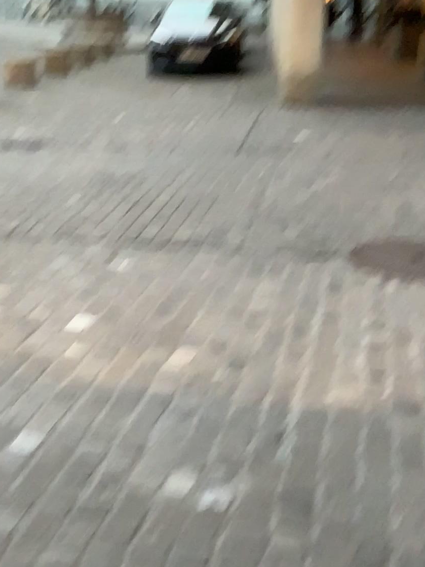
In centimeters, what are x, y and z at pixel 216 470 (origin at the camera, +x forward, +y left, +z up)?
(237, -1, -54)

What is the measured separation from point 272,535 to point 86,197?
3.09 metres

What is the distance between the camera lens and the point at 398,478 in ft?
7.76

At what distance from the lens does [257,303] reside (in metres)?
3.64

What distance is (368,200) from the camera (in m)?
4.89

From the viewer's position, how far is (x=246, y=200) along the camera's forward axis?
4.83 metres

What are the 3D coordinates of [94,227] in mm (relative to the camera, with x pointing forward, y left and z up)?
(4473, 660, 312)

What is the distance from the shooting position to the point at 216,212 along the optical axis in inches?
184

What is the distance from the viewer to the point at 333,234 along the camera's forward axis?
14.6ft

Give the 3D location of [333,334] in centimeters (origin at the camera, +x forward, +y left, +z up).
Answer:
(337, -50, -21)

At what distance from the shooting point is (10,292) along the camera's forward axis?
3713 mm

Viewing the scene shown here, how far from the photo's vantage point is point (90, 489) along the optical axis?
2267 mm

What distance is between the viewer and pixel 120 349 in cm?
318
